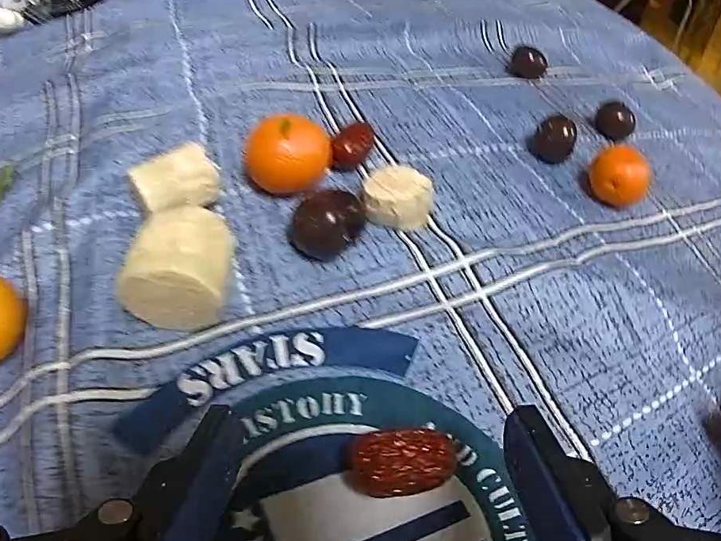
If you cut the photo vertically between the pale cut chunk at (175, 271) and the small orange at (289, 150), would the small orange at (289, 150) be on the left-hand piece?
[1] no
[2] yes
1
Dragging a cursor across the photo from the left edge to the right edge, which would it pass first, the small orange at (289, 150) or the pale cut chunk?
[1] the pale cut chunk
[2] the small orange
1
